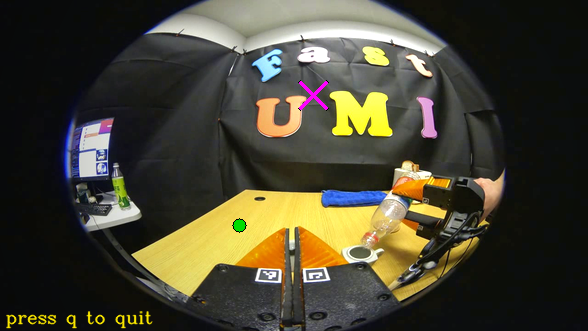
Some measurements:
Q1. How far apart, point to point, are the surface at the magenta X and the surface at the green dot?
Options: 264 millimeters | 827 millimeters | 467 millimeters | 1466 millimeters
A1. 827 millimeters

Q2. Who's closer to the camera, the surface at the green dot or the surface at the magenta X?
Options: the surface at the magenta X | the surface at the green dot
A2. the surface at the green dot

